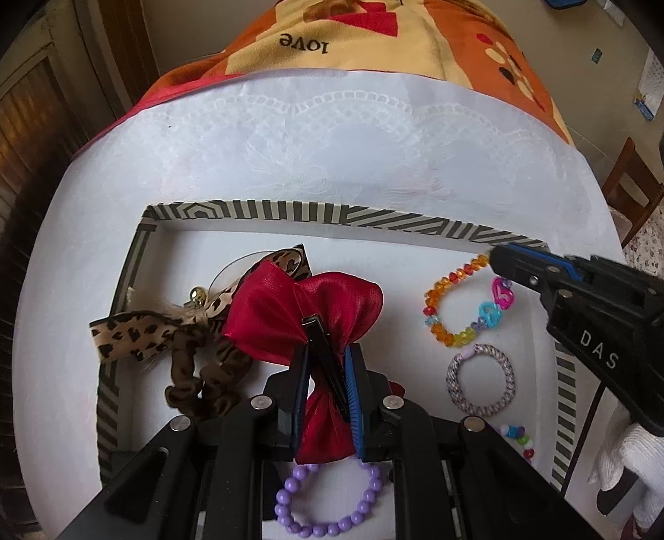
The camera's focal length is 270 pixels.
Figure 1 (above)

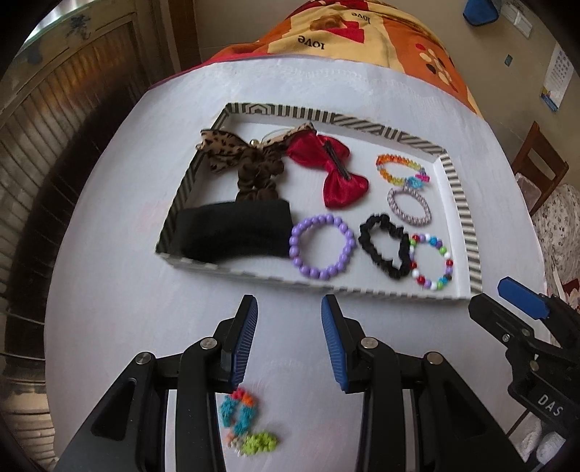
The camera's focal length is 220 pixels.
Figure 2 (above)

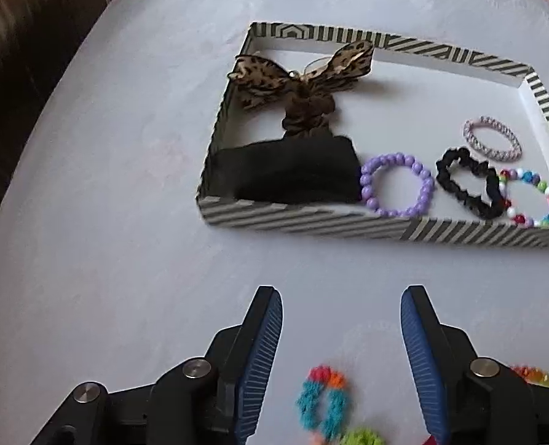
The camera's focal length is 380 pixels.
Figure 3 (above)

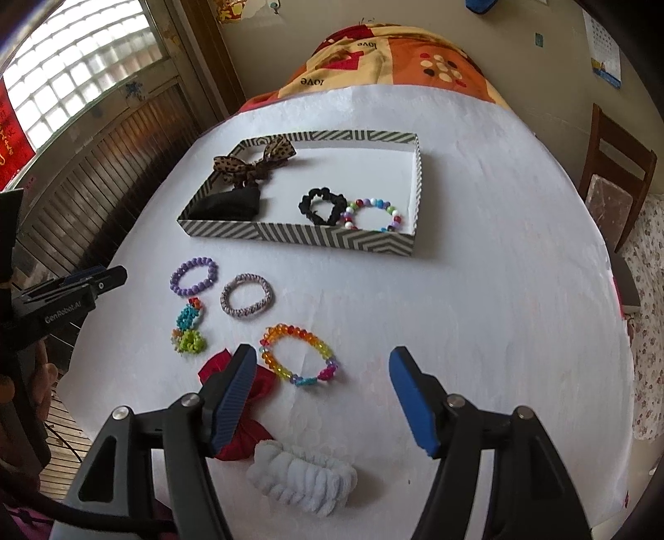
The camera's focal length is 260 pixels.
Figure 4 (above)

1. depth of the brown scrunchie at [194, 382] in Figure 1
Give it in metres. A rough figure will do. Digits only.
0.12
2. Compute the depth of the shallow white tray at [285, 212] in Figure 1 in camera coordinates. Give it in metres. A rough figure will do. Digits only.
0.17
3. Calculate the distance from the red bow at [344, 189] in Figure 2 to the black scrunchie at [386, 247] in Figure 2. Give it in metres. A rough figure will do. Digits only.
0.08
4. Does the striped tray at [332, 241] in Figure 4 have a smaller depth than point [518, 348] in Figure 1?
Nope.
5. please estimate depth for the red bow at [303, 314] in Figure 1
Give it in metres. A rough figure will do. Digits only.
0.12
